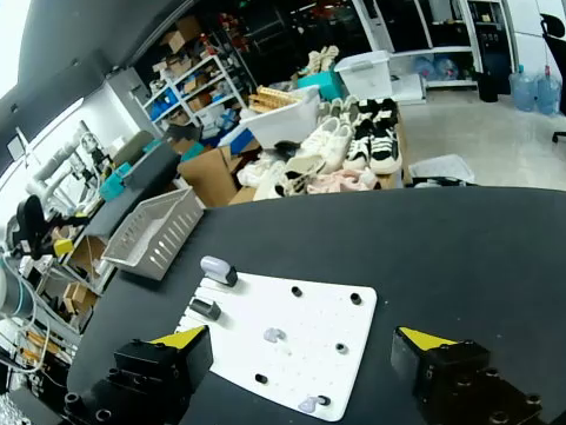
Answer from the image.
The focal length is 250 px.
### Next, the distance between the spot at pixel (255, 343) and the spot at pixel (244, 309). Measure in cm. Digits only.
6.0

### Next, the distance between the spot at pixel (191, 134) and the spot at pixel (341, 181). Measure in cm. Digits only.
378.1

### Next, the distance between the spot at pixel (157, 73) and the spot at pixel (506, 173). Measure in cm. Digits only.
548.1

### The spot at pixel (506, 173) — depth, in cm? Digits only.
111.1

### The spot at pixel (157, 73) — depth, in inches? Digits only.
155.2

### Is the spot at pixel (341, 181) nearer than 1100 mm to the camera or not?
Yep

